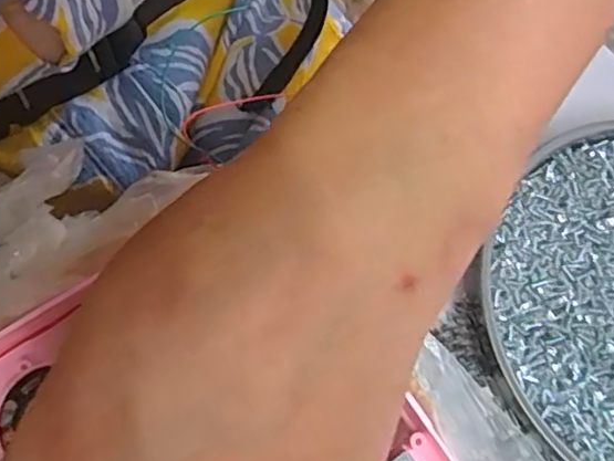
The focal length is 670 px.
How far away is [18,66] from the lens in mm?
242

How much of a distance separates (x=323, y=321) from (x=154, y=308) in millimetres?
34

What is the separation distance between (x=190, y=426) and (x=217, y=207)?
0.04 meters

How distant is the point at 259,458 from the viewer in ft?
0.46

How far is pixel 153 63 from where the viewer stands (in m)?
0.31

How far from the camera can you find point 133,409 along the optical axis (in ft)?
0.43

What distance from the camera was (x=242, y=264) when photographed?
0.14 metres

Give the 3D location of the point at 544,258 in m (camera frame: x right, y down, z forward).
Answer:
(0.086, 0.009, 0.254)

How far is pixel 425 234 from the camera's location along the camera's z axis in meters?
0.15

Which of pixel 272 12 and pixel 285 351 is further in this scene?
pixel 272 12

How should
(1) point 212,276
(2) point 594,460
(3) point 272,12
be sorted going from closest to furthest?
(1) point 212,276, (2) point 594,460, (3) point 272,12

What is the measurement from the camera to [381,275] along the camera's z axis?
14.7 centimetres

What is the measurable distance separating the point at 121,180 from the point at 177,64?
6.3cm

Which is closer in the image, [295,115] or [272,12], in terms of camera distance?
[295,115]

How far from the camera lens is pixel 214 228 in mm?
142

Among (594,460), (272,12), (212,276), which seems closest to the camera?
(212,276)

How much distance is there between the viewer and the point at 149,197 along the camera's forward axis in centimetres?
22.9

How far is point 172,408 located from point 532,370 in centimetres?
15.1

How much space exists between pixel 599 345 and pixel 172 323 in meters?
0.18

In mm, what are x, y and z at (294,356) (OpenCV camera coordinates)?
(-3, 25, 141)

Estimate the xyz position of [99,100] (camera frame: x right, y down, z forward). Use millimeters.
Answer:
(-96, -61, 302)
